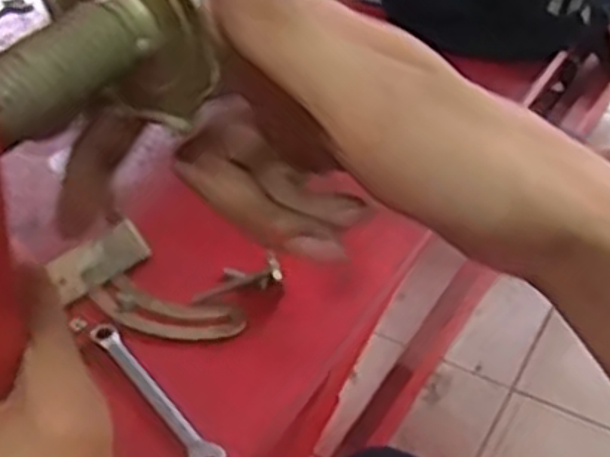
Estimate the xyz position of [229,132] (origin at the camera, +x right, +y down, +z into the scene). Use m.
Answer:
(-0.022, -0.027, 0.274)

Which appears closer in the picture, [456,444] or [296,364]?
[296,364]

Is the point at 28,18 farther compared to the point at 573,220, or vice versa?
the point at 28,18

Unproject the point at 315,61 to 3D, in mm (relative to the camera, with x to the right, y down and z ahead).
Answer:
(2, -38, 219)

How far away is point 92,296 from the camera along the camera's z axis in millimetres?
643

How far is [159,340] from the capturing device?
2.023 feet

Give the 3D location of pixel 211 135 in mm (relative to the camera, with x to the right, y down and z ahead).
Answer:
(-27, -27, 274)

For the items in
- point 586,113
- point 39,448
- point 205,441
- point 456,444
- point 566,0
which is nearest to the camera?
point 39,448

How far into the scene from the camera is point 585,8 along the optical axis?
2.731 ft

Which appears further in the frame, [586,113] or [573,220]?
[586,113]

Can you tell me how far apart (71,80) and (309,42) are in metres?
0.054

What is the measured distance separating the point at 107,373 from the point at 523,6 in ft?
1.648

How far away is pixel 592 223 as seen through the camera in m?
0.239

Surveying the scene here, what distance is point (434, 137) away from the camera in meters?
0.220

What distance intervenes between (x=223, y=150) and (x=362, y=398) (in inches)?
33.46

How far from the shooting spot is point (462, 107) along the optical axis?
228 millimetres

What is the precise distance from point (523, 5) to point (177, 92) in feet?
2.228

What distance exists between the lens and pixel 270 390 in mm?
574

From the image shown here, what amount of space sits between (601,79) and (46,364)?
1.475 m

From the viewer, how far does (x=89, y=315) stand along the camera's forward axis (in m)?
0.636

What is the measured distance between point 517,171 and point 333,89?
0.162 feet

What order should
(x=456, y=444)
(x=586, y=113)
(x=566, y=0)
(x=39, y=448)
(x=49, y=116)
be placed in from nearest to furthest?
1. (x=49, y=116)
2. (x=39, y=448)
3. (x=566, y=0)
4. (x=456, y=444)
5. (x=586, y=113)

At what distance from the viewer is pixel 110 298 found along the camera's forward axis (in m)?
0.640
